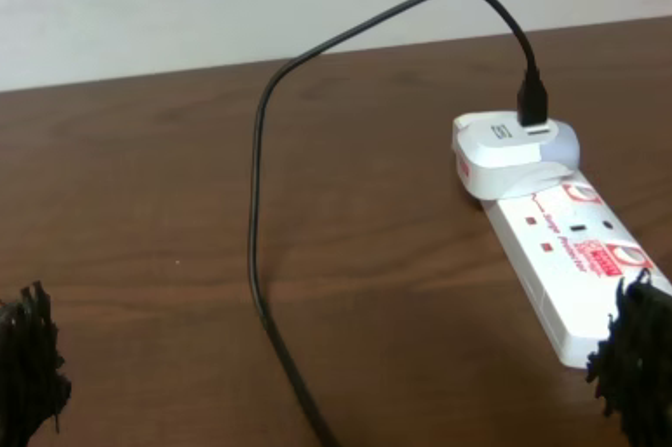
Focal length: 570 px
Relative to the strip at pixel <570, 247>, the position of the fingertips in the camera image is lower.
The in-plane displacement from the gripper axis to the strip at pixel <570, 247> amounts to 13.3cm right and 10.5cm down.
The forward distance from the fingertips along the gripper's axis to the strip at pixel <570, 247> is 17.8cm.
